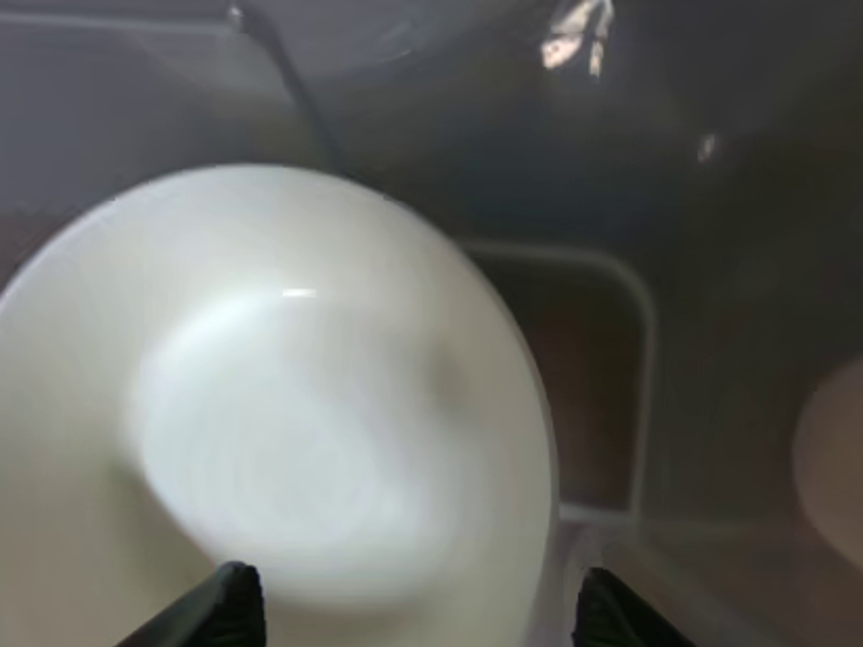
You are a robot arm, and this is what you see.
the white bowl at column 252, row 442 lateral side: left
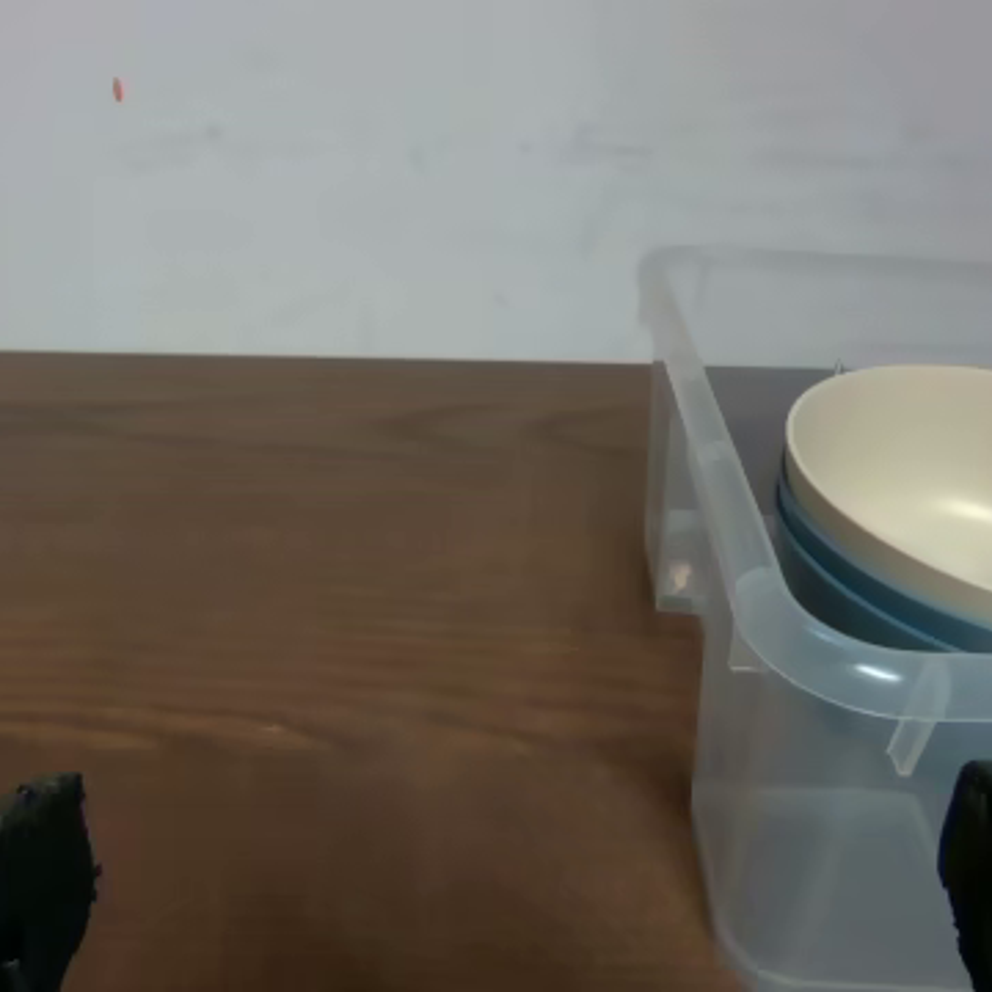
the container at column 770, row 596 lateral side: right
